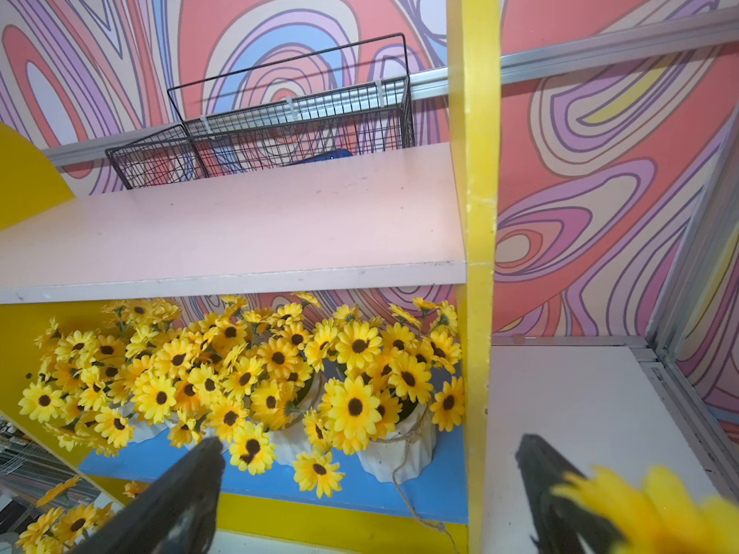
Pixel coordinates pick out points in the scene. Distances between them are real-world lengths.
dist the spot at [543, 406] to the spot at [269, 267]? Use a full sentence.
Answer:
Between the spot at [543, 406] and the spot at [269, 267], the distance is 52.2 cm.
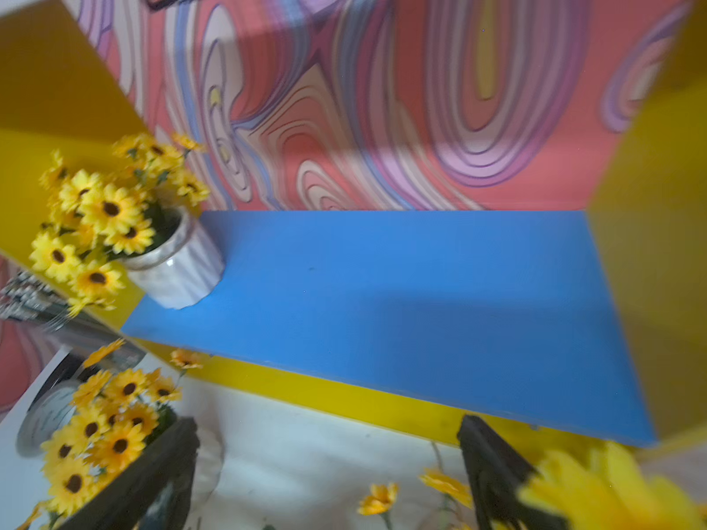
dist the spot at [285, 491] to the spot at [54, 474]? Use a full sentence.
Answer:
Between the spot at [285, 491] and the spot at [54, 474], the distance is 21.9 cm.
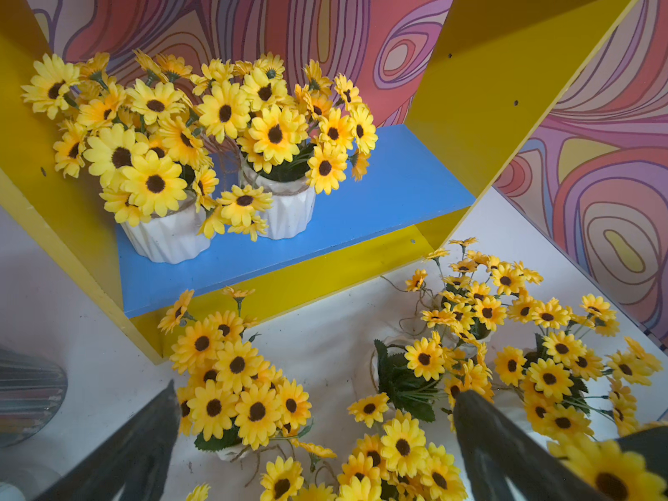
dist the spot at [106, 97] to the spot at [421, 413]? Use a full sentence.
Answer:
Between the spot at [106, 97] and the spot at [421, 413], the distance is 38.7 cm.
